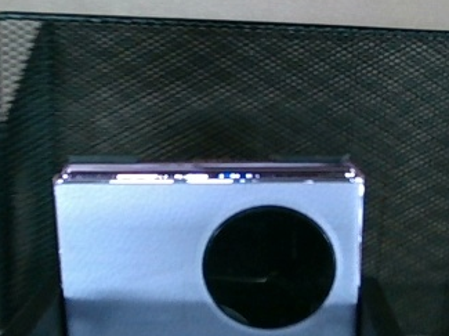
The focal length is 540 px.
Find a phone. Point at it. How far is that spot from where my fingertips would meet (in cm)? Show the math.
Where the fingertips would meet: at (219, 293), depth ≈ 16.4 cm
Phone: at (155, 249), depth ≈ 13.4 cm
Forward = object depth - fingertip depth = 13.4 - 16.4 = -3.0 cm
Right of the fingertips ≈ -1.4 cm
Down from the fingertips ≈ -2.2 cm
Distance = √(forward² + right² + down²) = √((-3.0)² + (-1.4)² + (-2.2)²) = 4.0 cm
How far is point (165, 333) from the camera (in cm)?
13.8
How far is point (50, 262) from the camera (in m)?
0.282
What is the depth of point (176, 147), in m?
0.292
